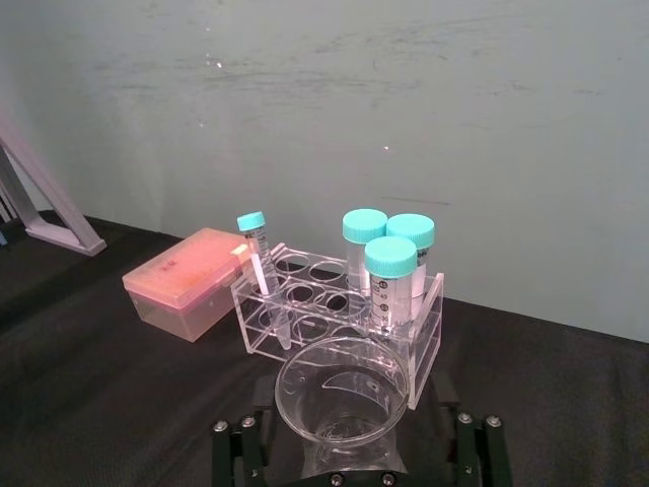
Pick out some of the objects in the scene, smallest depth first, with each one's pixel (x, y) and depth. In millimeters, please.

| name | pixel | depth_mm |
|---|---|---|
| pink plastic box | [184, 290] | 363 |
| clear plastic tube rack | [313, 293] | 394 |
| white metal frame | [78, 236] | 535 |

